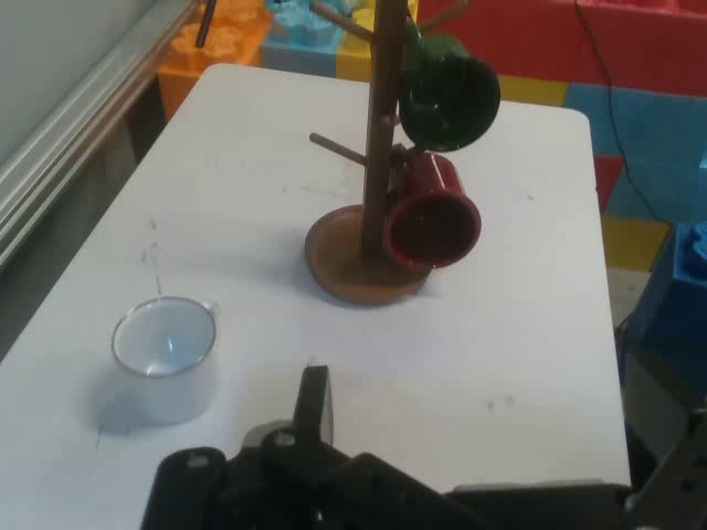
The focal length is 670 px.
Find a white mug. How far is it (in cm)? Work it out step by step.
Pixel: (162, 341)
Edge pixels: (164, 297), (164, 423)
Size in pixels = 423 − 297 = 126 px
True size ≈ 11.2 cm
Distance from the camera = focal length × true size ÷ size in pixels = 670 × 11.2 ÷ 126 = 59.6 cm
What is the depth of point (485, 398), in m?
0.633
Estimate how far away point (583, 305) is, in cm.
72.4
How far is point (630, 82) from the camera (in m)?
1.244
